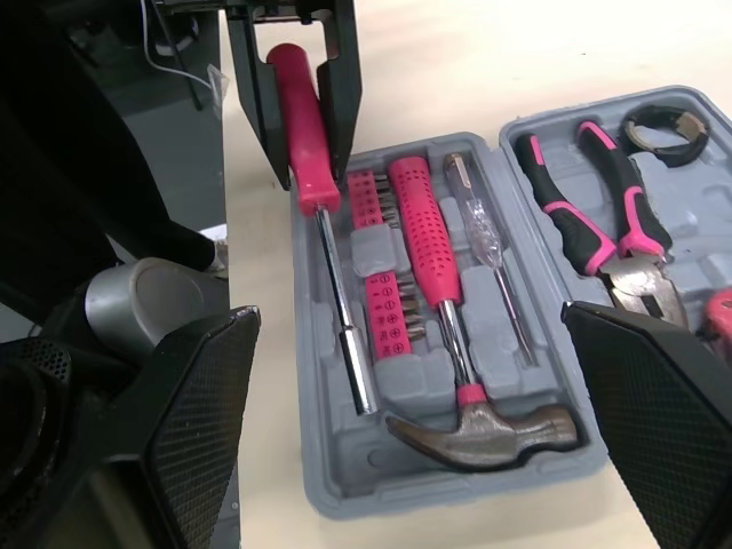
* **estimated depth of the spot at pixel [641, 106] (centimeters):** 26.7
* **range the spot at pixel [590, 30] to the spot at pixel [265, 475] (centimeters):** 37.9
* **less depth (the spot at pixel [574, 127] vs the spot at pixel [458, 304]):** spot at pixel [458, 304]
* **sensor-to-spot at pixel [590, 30] distance (centimeters):** 34.4
* **estimated depth of the spot at pixel [315, 162] (centimeters):** 18.8
* **spatial distance the spot at pixel [641, 106] to the spot at pixel [574, 127] (centimeters):** 4.0
